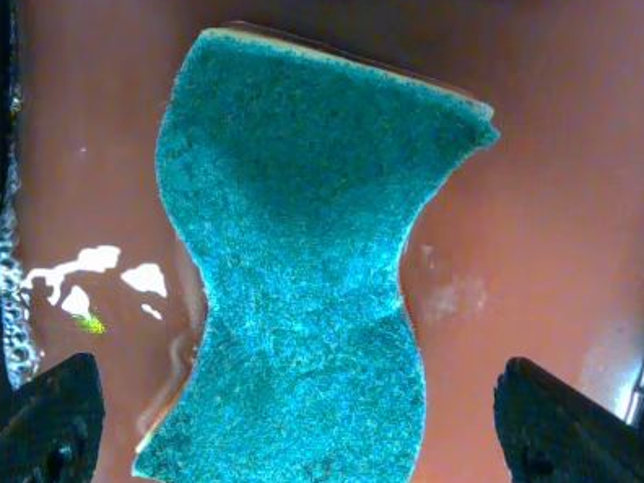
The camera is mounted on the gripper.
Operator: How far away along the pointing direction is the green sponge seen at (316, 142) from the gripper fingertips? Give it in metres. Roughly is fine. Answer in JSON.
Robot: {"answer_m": 0.04}
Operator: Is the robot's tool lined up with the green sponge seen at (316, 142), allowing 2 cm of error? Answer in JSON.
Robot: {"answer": false}
